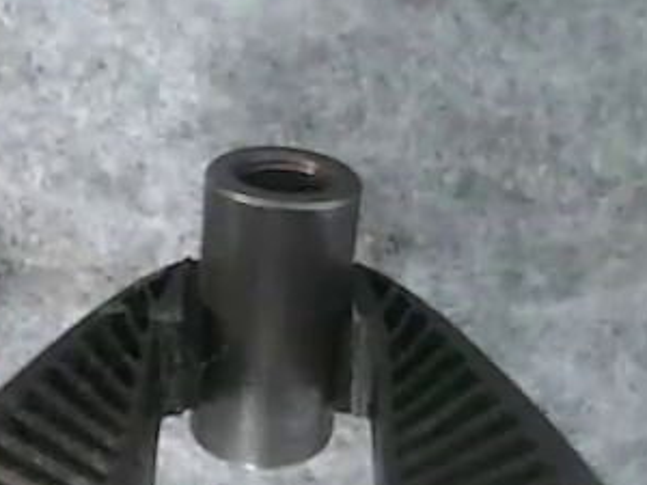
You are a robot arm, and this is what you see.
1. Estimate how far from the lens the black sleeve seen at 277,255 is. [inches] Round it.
4 inches.
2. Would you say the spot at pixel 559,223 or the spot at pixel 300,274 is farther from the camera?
The spot at pixel 559,223.
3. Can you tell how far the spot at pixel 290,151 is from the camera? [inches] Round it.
5 inches.
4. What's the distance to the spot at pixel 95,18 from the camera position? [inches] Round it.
5 inches.
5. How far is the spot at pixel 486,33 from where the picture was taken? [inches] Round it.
5 inches.
